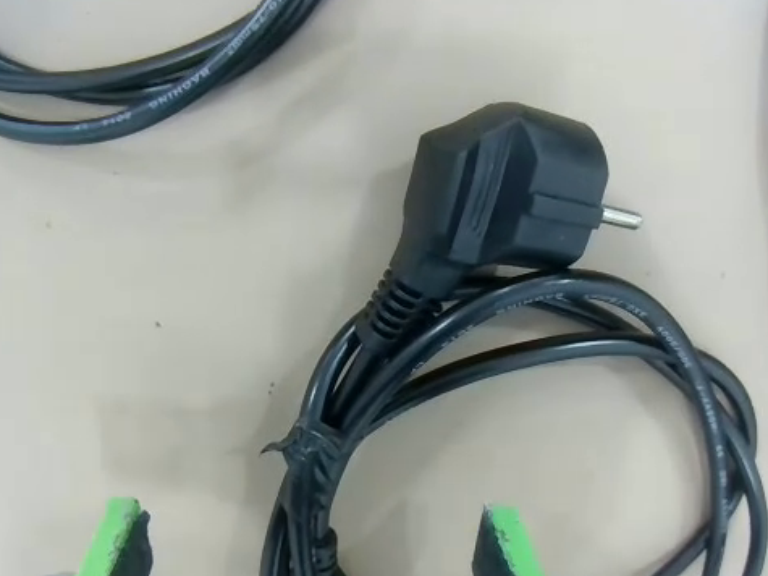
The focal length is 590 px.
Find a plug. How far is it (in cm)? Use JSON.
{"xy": [505, 191], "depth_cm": 11.5}
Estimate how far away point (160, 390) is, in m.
0.17
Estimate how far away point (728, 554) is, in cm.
17.7
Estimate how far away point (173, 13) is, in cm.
13.6
